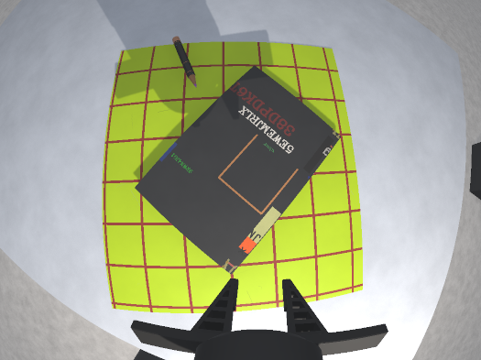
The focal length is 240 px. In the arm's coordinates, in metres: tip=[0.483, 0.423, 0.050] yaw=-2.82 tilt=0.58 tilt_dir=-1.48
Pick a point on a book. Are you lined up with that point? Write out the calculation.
Book: pixel (238, 168)
Spot straight below the gripper: (246, 254)
Gap right in the picture ≈ -0.010 m
Gap up in the picture ≈ 0.089 m
Picture right, in the arm's axes = (cos(yaw), sin(yaw)) = (cos(-2.82), sin(-2.82)) = (-0.949, -0.316)
Picture up, in the arm's axes = (-sin(yaw), cos(yaw)) = (0.316, -0.949)
Move = gap right × picture right + gap up × picture up = -0.010 × (-0.949, -0.316) + 0.089 × (0.316, -0.949) = (0.038, -0.081) m
Target = tip + move = (0.483, 0.423) + (0.038, -0.081) = (0.521, 0.342) m
Length of the move = √(0.038² + (-0.081)²) = 0.089 m
Lined up (within 0.02 m)? 0.089 ≥ 0.02, so no
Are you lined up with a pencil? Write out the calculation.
Pencil: pixel (184, 60)
Spot straight below the gripper: (246, 254)
Gap right in the picture ≈ -0.082 m
Gap up in the picture ≈ 0.221 m
Picture right, in the arm's axes = (cos(yaw), sin(yaw)) = (cos(-2.82), sin(-2.82)) = (-0.949, -0.316)
Picture up, in the arm's axes = (-sin(yaw), cos(yaw)) = (0.316, -0.949)
Move = gap right × picture right + gap up × picture up = -0.082 × (-0.949, -0.316) + 0.221 × (0.316, -0.949) = (0.148, -0.184) m
Target = tip + move = (0.483, 0.423) + (0.148, -0.184) = (0.631, 0.239) m
Length of the move = √(0.148² + (-0.184)²) = 0.236 m
Lined up (within 0.02 m)? 0.236 ≥ 0.02, so no
